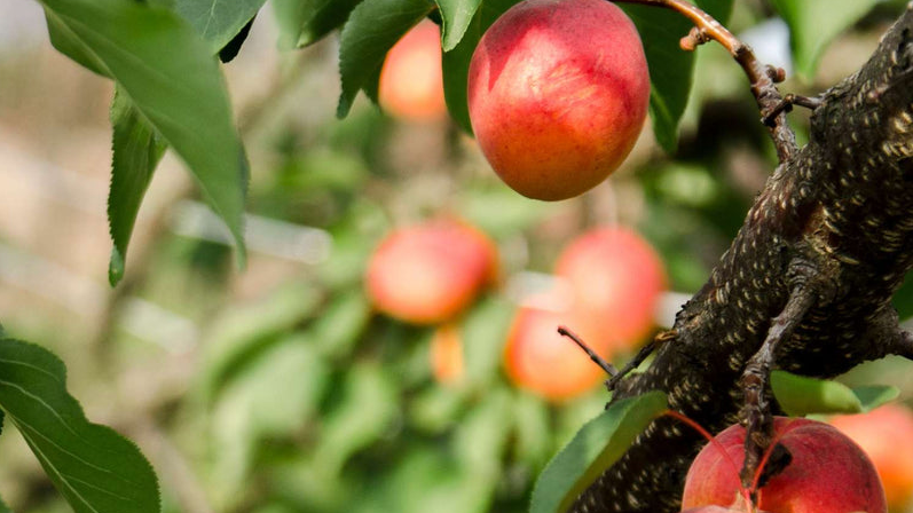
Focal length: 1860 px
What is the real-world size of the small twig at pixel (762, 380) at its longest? 50 millimeters
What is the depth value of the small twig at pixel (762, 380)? 450 millimeters
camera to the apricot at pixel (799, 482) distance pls 466 millimeters
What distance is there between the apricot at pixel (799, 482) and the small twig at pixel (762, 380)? 32 millimeters
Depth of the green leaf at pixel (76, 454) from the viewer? 460 millimeters
